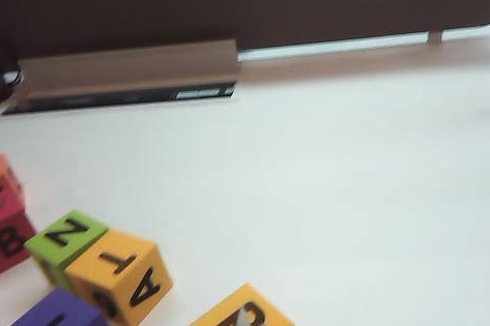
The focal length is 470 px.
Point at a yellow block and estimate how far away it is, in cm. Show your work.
Position in the image: (119, 275)
Endpoints: (91, 246), (156, 304)
Size in the image = sqrt((156 - 91)^2 + (304 - 246)^2) = 87 px
Actual size: about 7.0 cm
Distance from the camera = focal length * actual size / size in the image = 470 * 7.0 / 87 = 37.8 cm
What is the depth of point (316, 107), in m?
0.645
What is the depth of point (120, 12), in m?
0.755
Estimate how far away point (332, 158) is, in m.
0.534
